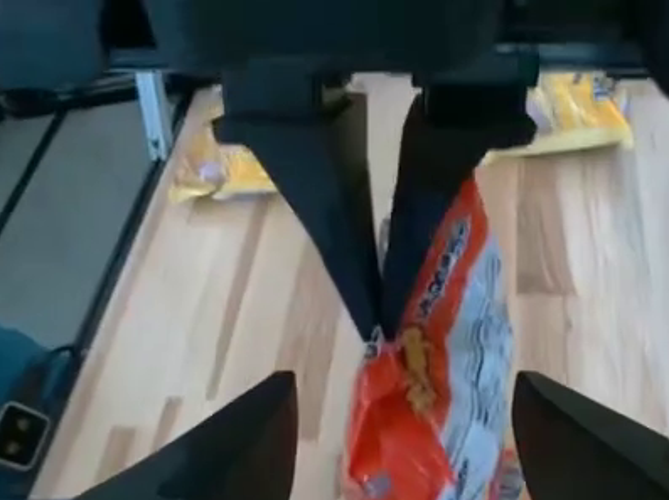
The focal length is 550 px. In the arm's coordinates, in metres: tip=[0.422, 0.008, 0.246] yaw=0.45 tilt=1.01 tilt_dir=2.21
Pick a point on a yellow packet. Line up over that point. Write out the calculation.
Yellow packet: at (577, 105)
Going straight down, the gripper lands at: (450, 481)
Gap right in the image ~ 0.108 m
Gap up in the image ~ 0.307 m
Image right, in the arm's axes = (cos(yaw), sin(yaw)) = (cos(0.45), sin(0.45)) = (0.900, 0.435)
Image up, in the arm's axes = (-sin(yaw), cos(yaw)) = (-0.435, 0.900)
Move = gap right * image right + gap up * image up = 0.108 * (0.900, 0.435) + 0.307 * (-0.435, 0.900) = (-0.036, 0.323) m
Target = tip + move = (0.422, 0.008) + (-0.036, 0.323) = (0.386, 0.331) m
Distance to move = sqrt((-0.036)**2 + 0.323**2) = 0.325 m
Lined up to begin with (within 0.02 m)? 0.325 >= 0.02, so no
